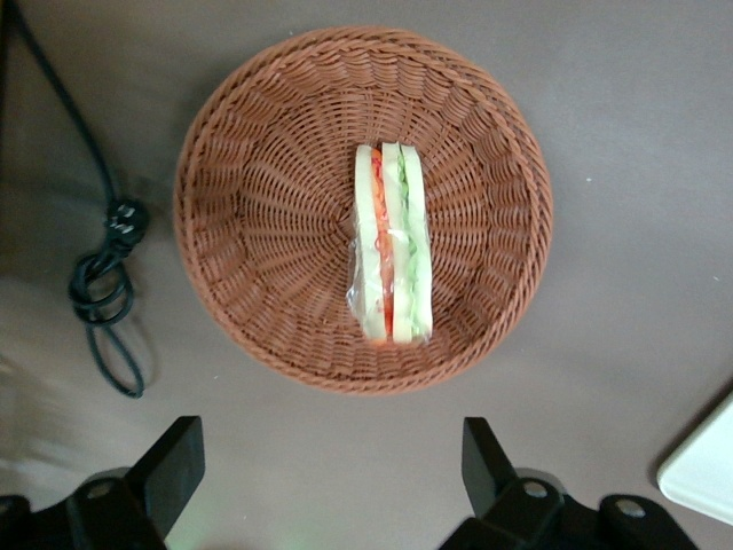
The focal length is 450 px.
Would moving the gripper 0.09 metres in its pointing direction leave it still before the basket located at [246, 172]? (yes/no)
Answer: Yes
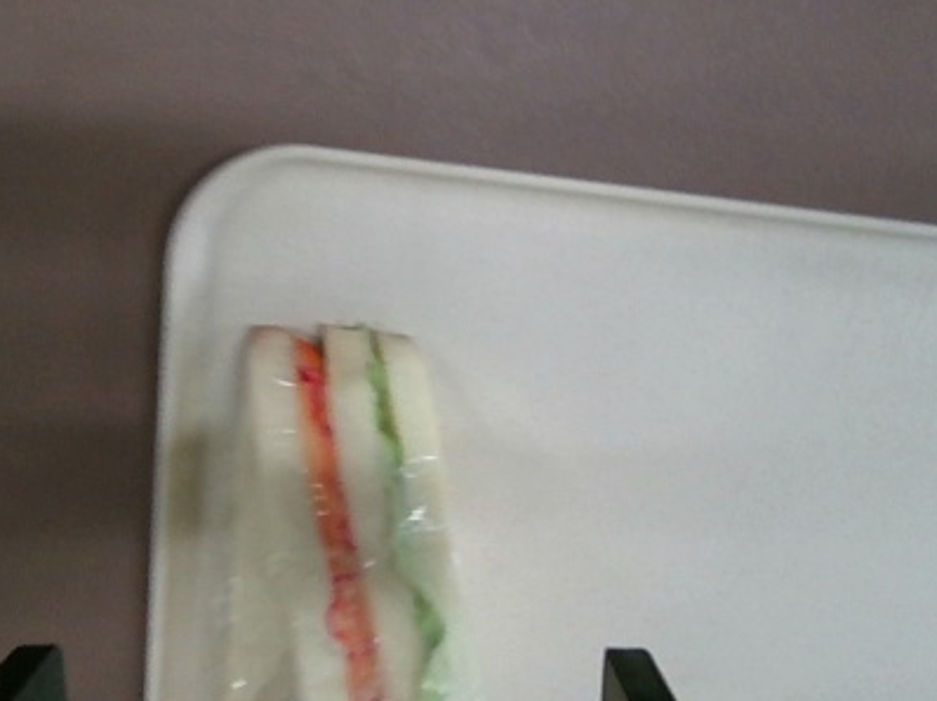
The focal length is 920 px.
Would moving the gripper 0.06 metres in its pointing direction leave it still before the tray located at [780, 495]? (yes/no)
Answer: Yes
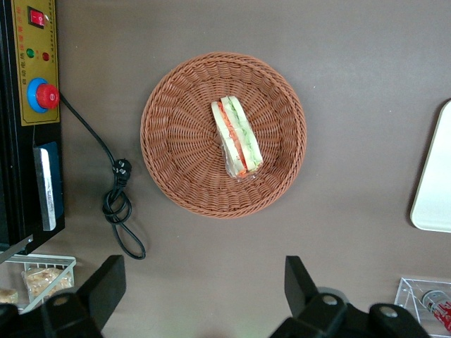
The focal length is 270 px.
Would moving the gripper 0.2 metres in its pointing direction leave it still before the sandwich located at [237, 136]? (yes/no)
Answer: Yes
